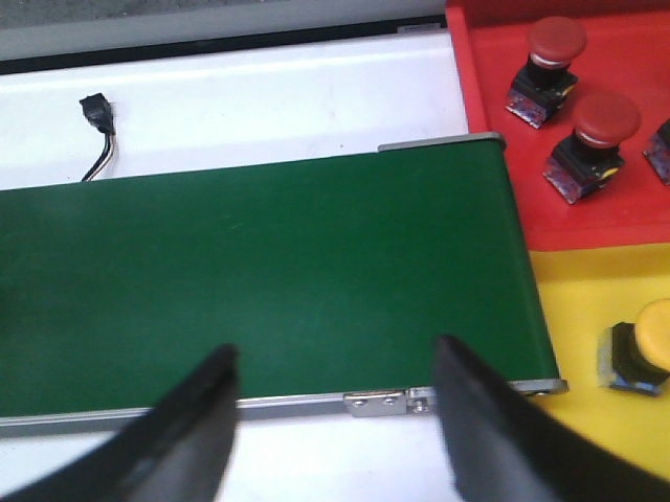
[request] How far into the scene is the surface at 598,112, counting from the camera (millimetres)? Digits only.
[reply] 316
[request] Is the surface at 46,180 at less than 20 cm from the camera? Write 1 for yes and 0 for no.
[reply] 0
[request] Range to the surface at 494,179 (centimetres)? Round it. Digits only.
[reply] 31
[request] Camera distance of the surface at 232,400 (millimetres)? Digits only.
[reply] 105
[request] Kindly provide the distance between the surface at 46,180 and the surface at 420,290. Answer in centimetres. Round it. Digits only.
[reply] 33
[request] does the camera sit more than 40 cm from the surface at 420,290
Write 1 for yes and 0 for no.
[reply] 0
